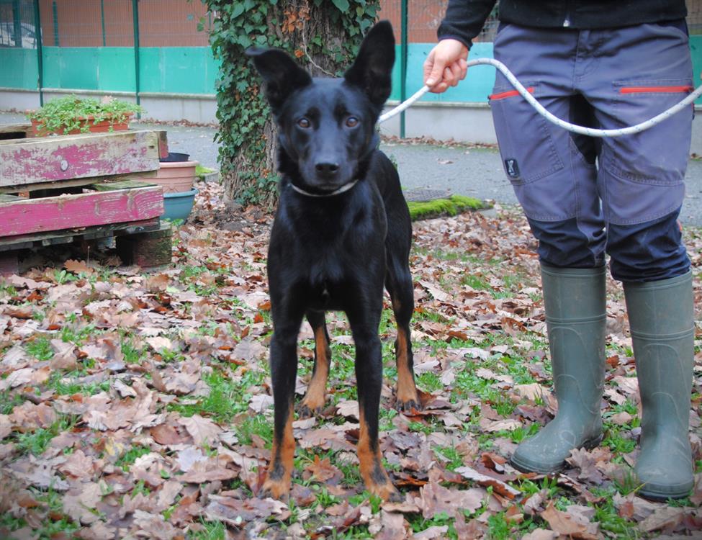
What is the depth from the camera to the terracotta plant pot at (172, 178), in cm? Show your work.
Edges: (153, 179), (195, 178)
Physical size across the view ≈ 35.7 cm
Size in pixels = √((195 - 153)² + (179 - 178)²) = 42 px
Focal length ≈ 770 px
Depth = focal length × physical size / size in pixels = 770 × 35.7 / 42 = 654.5 cm
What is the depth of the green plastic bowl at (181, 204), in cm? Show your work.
Edges: (163, 203), (194, 203)
Physical size across the view ≈ 26.6 cm
Size in pixels = 194 - 163 = 31 px
Depth = focal length × physical size / size in pixels = 770 × 26.6 / 31 = 660.7 cm
